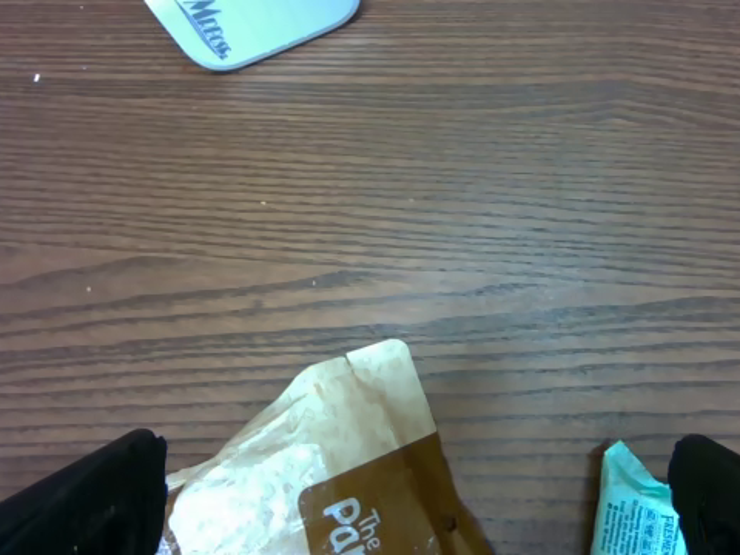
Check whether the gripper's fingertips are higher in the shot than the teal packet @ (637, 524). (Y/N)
Y
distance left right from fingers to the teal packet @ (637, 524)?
right: 74 millimeters
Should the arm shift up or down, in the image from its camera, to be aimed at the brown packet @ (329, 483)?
down
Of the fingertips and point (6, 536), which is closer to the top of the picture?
the fingertips
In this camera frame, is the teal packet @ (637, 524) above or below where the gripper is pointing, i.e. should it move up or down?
down
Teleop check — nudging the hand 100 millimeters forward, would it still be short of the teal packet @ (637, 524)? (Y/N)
N
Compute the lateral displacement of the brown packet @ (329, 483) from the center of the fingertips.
left: 40 millimeters
